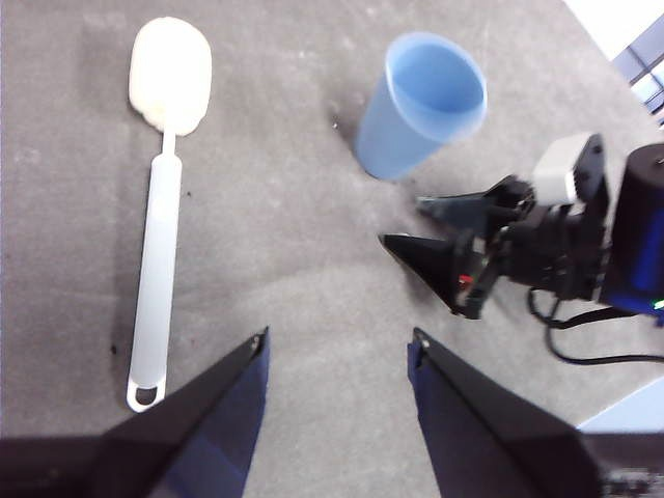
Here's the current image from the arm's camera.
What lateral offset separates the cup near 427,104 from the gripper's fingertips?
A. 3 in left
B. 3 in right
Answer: B.
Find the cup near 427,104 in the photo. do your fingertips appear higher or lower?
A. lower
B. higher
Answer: A.
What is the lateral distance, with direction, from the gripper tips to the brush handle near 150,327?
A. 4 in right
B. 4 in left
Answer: B.
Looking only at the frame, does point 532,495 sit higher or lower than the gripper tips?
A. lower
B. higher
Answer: A.
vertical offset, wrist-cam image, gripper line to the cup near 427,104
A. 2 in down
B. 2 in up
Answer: B.
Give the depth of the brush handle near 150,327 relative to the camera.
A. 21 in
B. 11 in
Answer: B.
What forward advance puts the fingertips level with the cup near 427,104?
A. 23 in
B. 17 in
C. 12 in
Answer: C.
